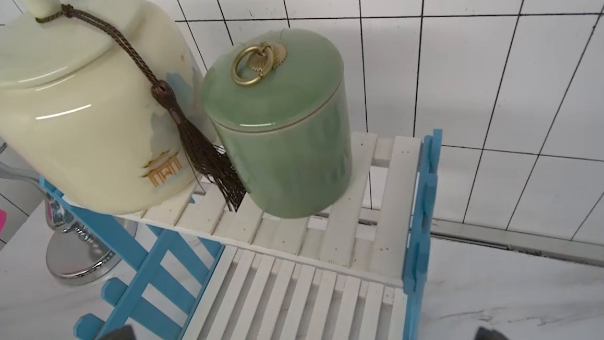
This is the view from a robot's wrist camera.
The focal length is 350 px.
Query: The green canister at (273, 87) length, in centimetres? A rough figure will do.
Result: Best guess, 10 cm.
